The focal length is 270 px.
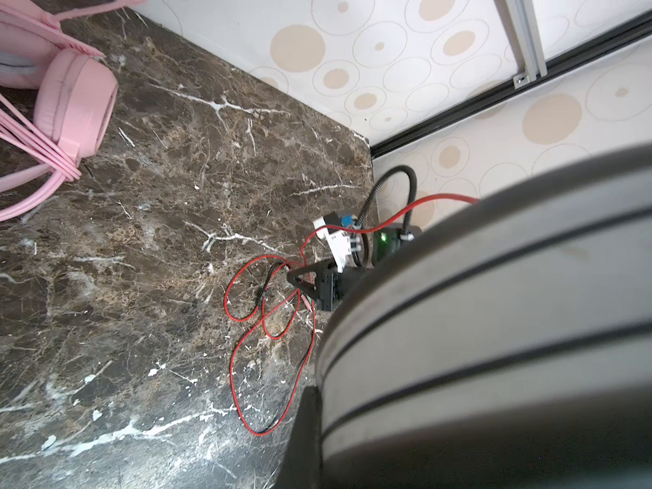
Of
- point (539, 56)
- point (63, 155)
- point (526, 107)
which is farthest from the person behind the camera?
point (526, 107)

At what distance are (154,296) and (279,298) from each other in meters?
0.210

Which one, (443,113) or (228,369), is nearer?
(228,369)

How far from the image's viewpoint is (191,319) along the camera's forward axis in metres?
0.400

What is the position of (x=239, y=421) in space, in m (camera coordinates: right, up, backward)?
(-0.135, -0.261, -0.430)

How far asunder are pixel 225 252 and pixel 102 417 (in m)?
0.240

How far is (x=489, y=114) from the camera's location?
0.703 metres

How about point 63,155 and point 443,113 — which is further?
point 443,113

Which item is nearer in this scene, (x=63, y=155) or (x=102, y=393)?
(x=63, y=155)

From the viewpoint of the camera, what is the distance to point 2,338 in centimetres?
27.1

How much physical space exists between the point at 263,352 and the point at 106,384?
0.217 m

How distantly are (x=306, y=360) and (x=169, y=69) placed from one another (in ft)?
1.734

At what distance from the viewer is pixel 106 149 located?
1.170 feet

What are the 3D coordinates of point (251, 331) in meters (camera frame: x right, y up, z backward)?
(-0.127, -0.138, -0.465)

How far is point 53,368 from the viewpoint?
0.293 meters

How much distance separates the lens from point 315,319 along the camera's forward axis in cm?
57.7

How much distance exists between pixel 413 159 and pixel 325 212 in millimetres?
370

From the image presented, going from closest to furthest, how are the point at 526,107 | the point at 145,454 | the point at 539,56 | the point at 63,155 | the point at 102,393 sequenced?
the point at 63,155 < the point at 102,393 < the point at 145,454 < the point at 539,56 < the point at 526,107

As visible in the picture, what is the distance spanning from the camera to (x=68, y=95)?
0.851ft

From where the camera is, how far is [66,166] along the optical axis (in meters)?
0.280

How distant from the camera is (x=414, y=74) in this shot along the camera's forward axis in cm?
60.9

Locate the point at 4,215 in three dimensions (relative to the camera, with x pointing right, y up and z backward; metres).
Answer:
(-0.304, 0.025, -0.260)
